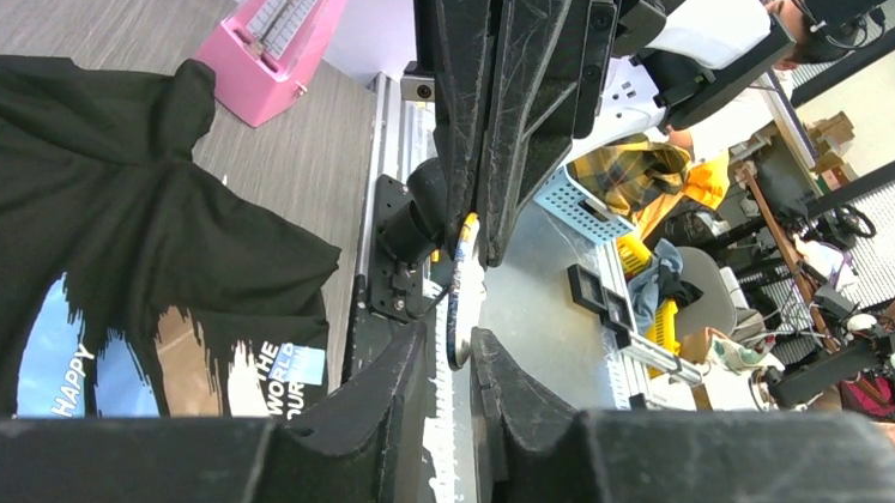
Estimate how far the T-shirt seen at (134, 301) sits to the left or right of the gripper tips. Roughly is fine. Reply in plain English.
It's 229 mm left.

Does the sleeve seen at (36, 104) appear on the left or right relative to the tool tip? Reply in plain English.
Easy: left.

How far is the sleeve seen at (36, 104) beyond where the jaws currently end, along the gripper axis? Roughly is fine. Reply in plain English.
It's 266 mm.

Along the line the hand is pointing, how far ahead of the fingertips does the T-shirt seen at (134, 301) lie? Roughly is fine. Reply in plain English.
It's 140 mm.

